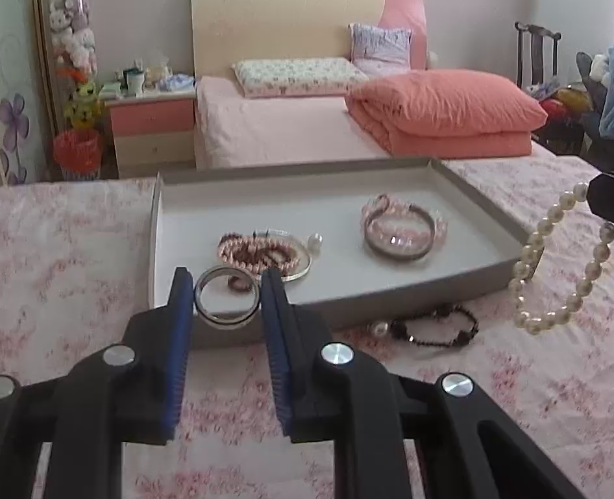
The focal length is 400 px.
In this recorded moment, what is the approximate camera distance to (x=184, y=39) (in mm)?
1942

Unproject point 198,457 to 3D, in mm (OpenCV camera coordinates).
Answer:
(-52, 115, 190)

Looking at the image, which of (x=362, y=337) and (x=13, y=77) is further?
(x=13, y=77)

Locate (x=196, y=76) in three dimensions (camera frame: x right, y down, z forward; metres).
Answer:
(-0.596, -0.952, 1.995)

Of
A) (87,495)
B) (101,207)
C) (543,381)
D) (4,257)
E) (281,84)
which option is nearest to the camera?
(87,495)

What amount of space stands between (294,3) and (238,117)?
3.167 feet

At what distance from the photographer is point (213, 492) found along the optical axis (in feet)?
0.574

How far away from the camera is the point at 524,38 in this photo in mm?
2156

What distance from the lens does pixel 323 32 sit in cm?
208.5

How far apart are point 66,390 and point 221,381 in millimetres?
184

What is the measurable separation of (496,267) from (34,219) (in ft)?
1.453

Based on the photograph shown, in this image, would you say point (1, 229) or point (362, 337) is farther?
point (1, 229)

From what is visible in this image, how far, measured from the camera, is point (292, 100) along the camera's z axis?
176.4 cm

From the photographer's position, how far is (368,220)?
1.223 ft

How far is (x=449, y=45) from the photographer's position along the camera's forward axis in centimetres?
245.9

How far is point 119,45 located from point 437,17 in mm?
2096

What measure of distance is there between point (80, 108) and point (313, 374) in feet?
7.191

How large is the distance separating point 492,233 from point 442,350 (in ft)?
0.553

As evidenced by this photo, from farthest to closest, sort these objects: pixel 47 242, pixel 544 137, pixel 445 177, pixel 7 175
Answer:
pixel 544 137 > pixel 7 175 > pixel 445 177 > pixel 47 242

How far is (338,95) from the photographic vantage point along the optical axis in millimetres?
1880

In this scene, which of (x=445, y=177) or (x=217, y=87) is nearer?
(x=445, y=177)

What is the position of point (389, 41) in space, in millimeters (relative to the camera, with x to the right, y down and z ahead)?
(539, -1191, 2105)

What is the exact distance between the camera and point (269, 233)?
36.4 centimetres
